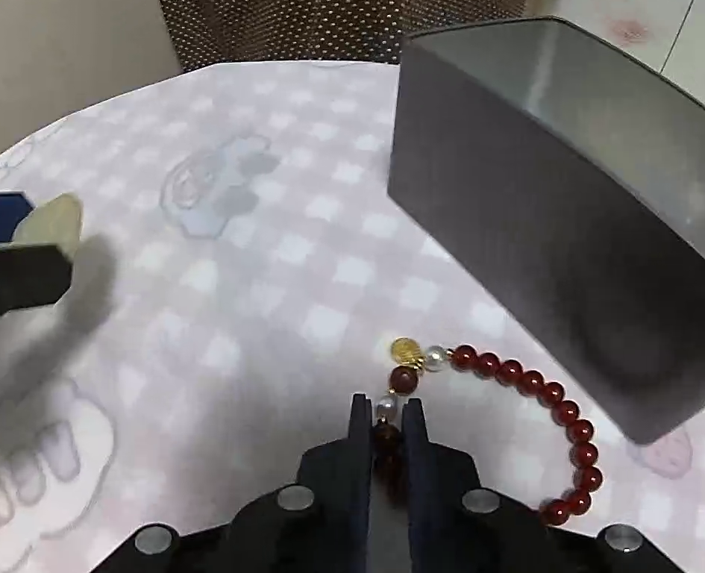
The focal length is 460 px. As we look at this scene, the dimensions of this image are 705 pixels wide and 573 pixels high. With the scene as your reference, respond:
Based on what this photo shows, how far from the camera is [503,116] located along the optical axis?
114 mm

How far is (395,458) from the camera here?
12.1 cm

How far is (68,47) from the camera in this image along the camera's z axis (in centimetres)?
56.5

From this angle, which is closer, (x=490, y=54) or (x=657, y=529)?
(x=657, y=529)

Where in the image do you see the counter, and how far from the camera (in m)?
[250,289], 0.155 m

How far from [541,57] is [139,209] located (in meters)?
0.187

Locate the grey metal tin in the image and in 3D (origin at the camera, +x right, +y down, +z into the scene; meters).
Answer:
(591, 230), at (0.061, -0.015, 0.106)

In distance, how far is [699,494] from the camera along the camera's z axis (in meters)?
0.108

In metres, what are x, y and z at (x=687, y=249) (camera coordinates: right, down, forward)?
(0.074, -0.009, 0.082)

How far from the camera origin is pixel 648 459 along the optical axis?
117 mm

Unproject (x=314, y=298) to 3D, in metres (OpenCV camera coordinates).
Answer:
(-0.013, 0.004, 0.153)

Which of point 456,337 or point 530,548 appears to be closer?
point 530,548

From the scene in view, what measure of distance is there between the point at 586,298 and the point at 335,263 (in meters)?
0.085

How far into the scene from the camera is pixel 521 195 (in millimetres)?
122

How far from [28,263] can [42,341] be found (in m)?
0.052

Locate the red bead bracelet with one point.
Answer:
(521, 389)

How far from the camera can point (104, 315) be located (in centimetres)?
14.7

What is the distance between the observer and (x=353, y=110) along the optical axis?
22.2cm

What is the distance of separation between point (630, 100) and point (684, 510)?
15.8 centimetres

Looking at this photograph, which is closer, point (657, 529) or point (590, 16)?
point (657, 529)
